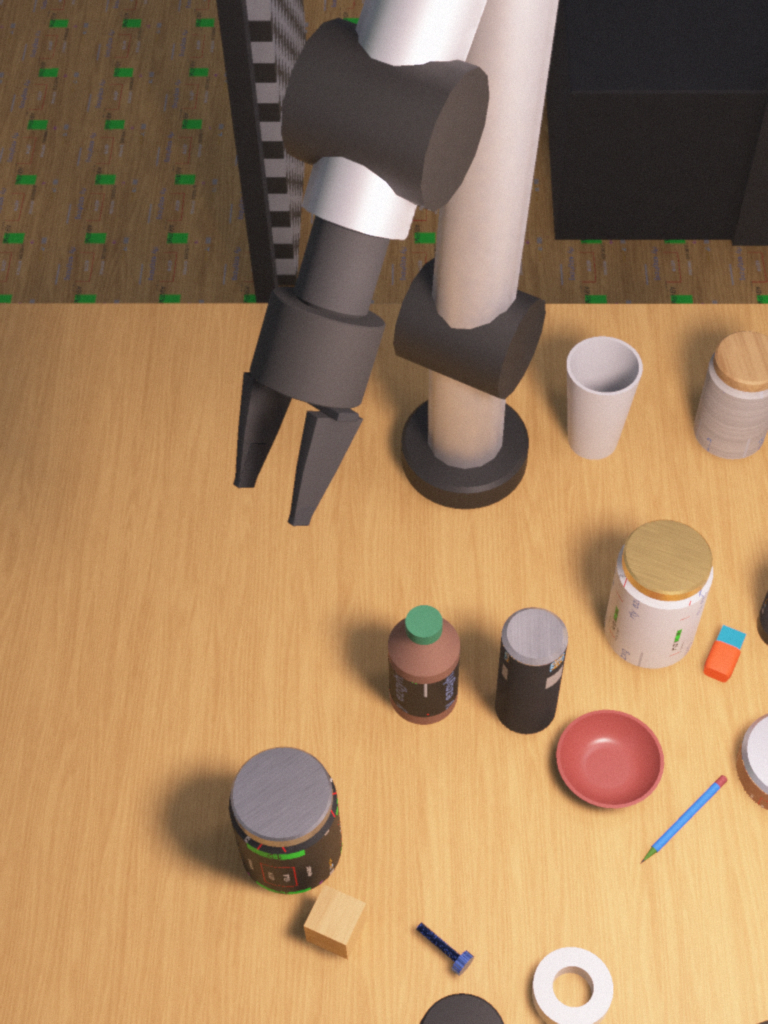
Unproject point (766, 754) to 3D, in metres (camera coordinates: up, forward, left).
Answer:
(-0.200, 1.247, -0.315)

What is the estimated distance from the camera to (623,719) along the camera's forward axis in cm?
128.2

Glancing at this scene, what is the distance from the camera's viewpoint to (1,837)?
125.6 centimetres

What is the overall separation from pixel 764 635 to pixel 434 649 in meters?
0.32

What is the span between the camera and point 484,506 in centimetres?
142.5

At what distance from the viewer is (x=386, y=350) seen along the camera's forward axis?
153.9 centimetres

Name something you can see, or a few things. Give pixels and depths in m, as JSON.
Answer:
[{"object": "bottle", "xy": [423, 666], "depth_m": 1.228}, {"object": "bowl", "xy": [610, 758], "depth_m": 1.281}]

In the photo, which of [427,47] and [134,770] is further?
[134,770]

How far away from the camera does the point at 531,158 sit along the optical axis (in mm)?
1142

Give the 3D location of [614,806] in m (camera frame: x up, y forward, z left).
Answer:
(-0.240, 1.235, -0.188)

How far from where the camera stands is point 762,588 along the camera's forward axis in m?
1.38

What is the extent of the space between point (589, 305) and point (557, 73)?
1.41 meters

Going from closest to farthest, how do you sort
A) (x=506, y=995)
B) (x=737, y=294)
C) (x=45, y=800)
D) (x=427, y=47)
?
(x=427, y=47) < (x=506, y=995) < (x=45, y=800) < (x=737, y=294)

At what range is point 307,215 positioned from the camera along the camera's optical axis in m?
2.93

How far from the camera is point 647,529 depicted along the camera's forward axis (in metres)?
1.26

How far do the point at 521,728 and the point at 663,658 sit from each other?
140 millimetres

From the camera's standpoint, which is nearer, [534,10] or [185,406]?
[534,10]

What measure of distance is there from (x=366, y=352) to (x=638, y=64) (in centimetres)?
182.2
